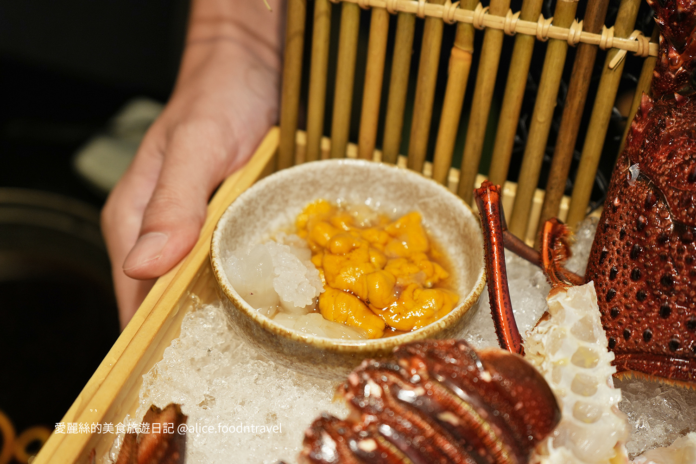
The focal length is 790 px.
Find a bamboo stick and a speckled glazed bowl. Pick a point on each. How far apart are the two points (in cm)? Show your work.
Bamboo stick: pixel (373, 83), depth ≈ 38.8 cm
Speckled glazed bowl: pixel (348, 188), depth ≈ 40.3 cm
Offset in the image plane ≈ 5.2 cm
Depth offset = 40.3 - 38.8 = 1.5 cm
Straight-line distance = √(offset in the image plane² + depth offset²) = √(5.2² + 1.5²) = 5.4 cm
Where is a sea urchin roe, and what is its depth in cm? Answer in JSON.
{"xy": [375, 268], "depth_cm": 35.2}
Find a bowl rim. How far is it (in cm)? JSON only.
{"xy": [321, 340], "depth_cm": 30.6}
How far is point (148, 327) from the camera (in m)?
0.32
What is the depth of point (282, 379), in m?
0.33
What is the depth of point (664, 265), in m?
0.29
